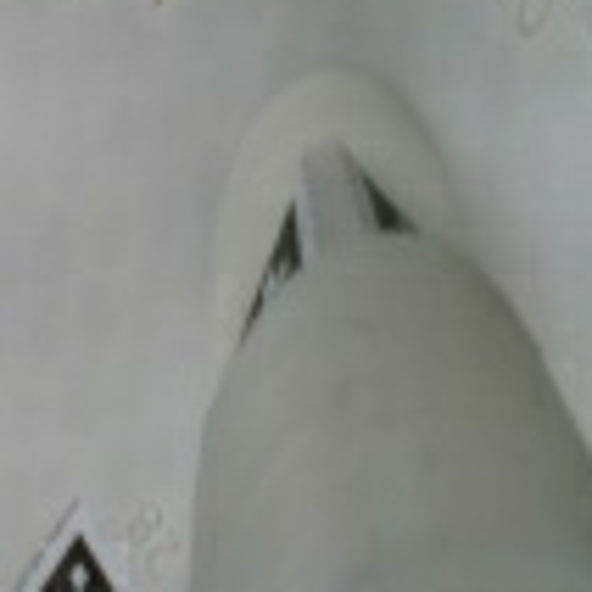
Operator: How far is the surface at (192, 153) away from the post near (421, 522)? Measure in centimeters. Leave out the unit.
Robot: 9.8
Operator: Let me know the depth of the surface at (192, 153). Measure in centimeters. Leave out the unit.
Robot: 15.5
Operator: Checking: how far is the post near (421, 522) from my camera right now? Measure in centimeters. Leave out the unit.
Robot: 6.3
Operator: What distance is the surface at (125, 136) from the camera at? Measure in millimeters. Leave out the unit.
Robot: 154
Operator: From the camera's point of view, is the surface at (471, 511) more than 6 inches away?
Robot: No
